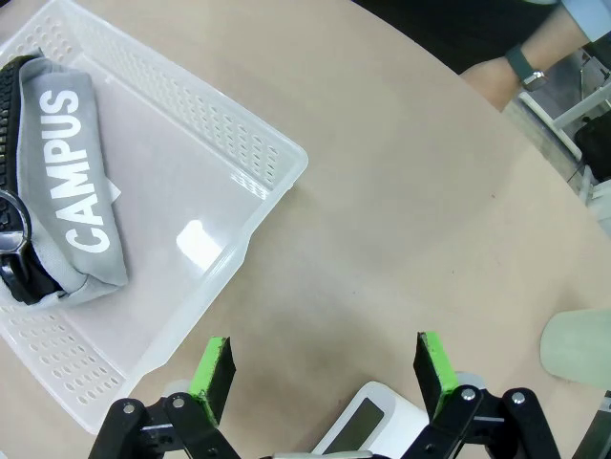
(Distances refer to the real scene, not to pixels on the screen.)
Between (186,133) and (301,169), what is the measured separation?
12.7 centimetres

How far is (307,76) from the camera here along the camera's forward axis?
0.285 meters

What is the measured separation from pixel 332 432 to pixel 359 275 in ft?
0.404

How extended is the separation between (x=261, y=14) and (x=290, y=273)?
25.4 centimetres

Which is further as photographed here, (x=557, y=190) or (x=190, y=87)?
(x=557, y=190)

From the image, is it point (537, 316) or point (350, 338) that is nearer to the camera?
point (350, 338)

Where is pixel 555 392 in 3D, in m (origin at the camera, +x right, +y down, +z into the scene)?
(0.256, 0.158, 0.264)

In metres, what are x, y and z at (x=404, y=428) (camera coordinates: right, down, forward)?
(0.058, 0.113, 0.178)

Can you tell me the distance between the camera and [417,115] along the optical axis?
291 millimetres

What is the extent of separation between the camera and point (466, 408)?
0.092 m

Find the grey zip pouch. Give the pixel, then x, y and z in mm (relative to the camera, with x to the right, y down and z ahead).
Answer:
(84, 154), at (-184, -69, 239)

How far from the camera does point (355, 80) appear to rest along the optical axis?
29.0 cm

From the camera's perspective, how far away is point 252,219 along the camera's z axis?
0.186 m

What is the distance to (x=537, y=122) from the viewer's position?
1243 mm

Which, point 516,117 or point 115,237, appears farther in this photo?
point 516,117

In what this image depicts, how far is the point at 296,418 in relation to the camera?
23.8cm

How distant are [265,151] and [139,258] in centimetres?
12.7

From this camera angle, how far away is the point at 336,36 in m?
0.297
